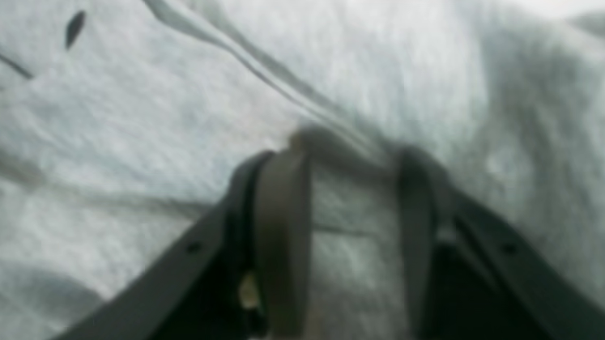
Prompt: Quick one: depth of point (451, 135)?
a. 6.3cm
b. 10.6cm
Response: b.

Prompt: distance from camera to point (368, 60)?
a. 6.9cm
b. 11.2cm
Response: b.

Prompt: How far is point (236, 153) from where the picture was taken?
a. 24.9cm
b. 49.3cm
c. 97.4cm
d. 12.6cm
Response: d.

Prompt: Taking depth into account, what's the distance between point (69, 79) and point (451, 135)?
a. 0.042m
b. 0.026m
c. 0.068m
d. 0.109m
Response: d.

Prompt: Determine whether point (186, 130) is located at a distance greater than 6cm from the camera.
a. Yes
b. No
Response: a.

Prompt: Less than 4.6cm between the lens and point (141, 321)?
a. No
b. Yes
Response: a.

